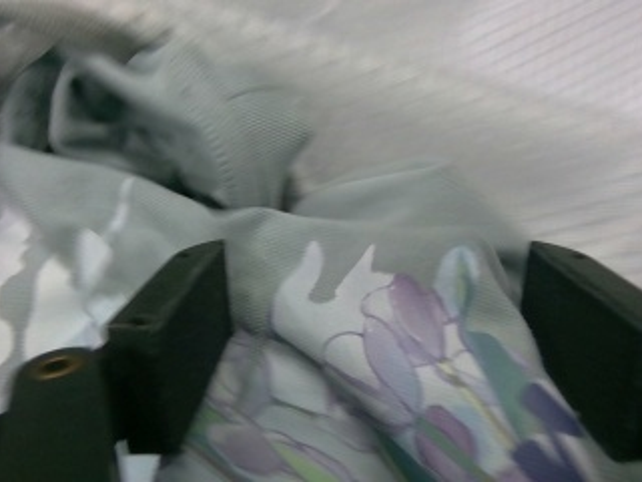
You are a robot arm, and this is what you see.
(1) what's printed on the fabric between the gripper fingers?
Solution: purple flowers with green leaves
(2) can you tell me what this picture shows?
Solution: a close-up of two dark gripper fingers over a crumpled grey-green cloth with a purple flower print, lying on a pale ridged surface.
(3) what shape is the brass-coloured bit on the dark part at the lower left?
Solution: round, like a small ring
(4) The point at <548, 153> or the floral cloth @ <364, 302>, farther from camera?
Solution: point at <548, 153>
